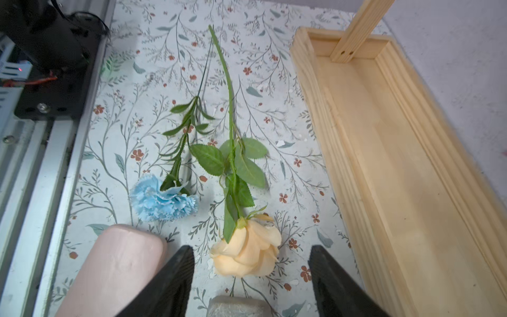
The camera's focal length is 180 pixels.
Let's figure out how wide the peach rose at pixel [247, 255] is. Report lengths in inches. Measured across, the peach rose at pixel [247, 255] comes to 2.8 in.
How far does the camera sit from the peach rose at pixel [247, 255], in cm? The peach rose at pixel [247, 255] has a depth from the camera of 17.7 cm.
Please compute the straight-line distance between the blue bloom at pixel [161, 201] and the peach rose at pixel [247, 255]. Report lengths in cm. The distance separating the blue bloom at pixel [161, 201] and the peach rose at pixel [247, 255] is roughly 10.2 cm.
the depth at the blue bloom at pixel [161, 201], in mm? The blue bloom at pixel [161, 201] sits 182 mm from the camera.
